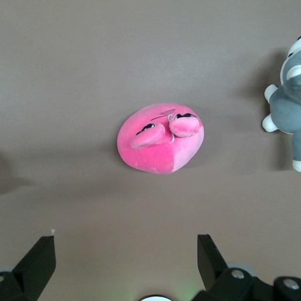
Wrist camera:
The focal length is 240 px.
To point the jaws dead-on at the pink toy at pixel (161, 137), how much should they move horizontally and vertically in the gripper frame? right: 4.9cm and up: 5.2cm
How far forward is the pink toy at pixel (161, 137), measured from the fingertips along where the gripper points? 28.4cm
